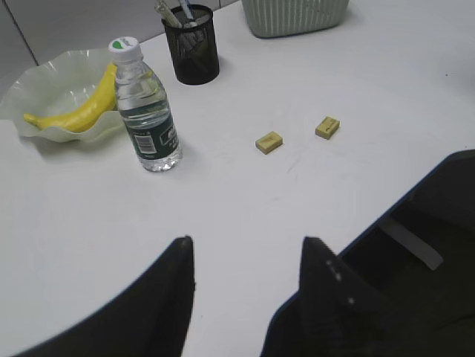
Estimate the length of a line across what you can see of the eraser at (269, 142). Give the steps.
Real span ≈ 3.5 cm
Opposite edges: (258, 149), (280, 136)
Span in pixels = √((280 − 258)² + (149 − 136)²) = 26 px
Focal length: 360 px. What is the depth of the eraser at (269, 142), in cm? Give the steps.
Depth = focal length × real span ÷ span in pixels = 360 × 3.5 ÷ 26 = 48.5 cm
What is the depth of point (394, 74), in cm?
59.1
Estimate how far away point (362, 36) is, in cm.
67.9
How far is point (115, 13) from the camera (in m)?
0.68
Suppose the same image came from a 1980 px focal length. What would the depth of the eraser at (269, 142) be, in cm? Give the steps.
Depth = focal length × real span ÷ span in pixels = 1980 × 3.5 ÷ 26 = 266.5 cm
